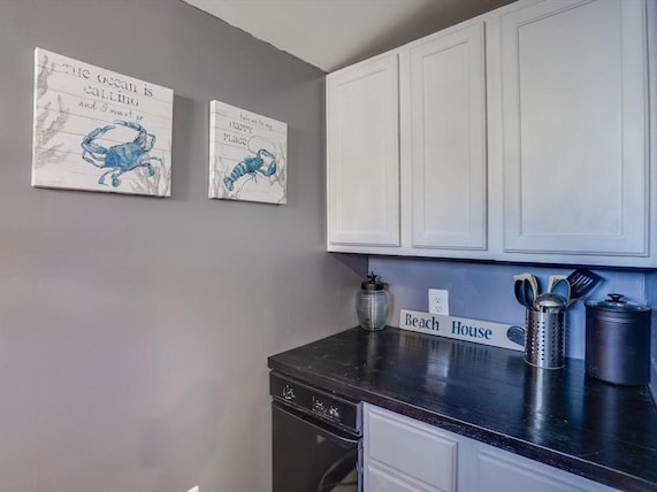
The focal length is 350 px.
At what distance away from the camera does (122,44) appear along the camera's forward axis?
1063 mm

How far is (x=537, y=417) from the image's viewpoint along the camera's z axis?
38.3 inches

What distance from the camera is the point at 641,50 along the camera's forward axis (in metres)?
0.98

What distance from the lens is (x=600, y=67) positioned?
3.42ft

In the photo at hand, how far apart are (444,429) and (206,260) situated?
0.96 m

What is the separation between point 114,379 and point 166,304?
10.2 inches

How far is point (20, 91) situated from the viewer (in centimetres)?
89

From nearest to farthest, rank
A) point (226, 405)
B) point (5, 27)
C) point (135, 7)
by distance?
point (5, 27) < point (135, 7) < point (226, 405)

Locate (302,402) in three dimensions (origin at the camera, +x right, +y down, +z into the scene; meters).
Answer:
(-0.10, 0.62, 1.37)

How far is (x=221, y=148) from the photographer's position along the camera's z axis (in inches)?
51.1

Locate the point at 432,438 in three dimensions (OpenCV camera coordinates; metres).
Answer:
(0.31, 0.58, 1.05)

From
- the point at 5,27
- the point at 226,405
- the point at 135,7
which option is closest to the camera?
the point at 5,27

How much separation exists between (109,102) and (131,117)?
0.06 metres

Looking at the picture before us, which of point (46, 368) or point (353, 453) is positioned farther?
point (353, 453)

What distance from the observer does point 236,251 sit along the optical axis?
138 cm

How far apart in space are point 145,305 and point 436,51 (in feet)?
4.65

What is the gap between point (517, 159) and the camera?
3.92 ft

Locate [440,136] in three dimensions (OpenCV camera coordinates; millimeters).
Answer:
(442, -436, 1374)

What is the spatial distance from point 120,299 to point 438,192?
1.18 meters

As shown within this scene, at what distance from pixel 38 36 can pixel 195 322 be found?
0.93 meters

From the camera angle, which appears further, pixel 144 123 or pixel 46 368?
pixel 144 123

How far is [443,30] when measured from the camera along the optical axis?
1.35 meters

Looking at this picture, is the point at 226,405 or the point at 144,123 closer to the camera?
the point at 144,123
